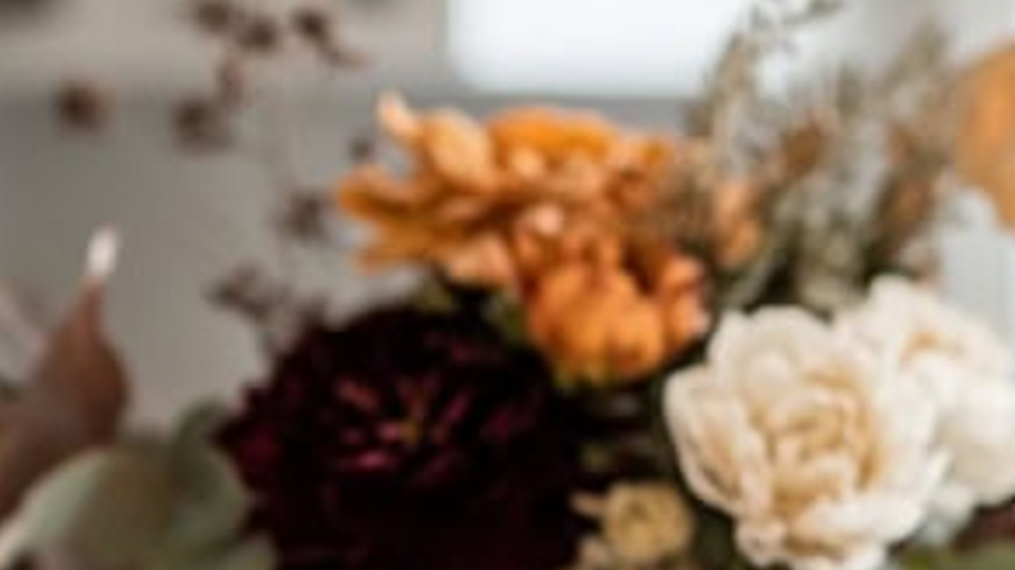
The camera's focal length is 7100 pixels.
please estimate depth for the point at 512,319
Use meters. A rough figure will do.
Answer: Somewhere near 2.15 m.
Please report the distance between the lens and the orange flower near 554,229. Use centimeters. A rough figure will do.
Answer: I'd estimate 214 cm.
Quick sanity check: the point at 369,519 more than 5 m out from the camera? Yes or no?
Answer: No
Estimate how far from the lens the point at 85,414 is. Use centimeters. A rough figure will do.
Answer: 225 cm.
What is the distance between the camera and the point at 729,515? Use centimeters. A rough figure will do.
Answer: The point at 729,515 sits about 216 cm away.
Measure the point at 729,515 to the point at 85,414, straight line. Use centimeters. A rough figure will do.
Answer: approx 22 cm
